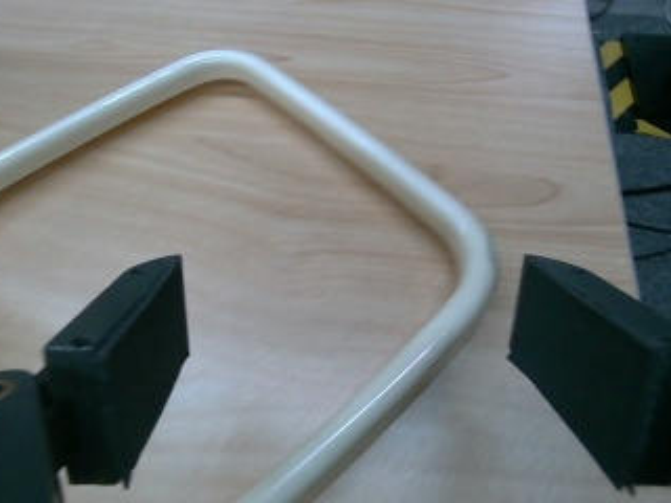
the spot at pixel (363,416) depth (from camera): 117 millimetres
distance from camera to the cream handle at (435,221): 151 millimetres
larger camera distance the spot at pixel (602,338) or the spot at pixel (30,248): The spot at pixel (30,248)
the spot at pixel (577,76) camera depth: 203 millimetres
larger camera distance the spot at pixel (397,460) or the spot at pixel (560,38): The spot at pixel (560,38)
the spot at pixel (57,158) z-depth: 181 millimetres
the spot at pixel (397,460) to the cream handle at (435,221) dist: 74 millimetres
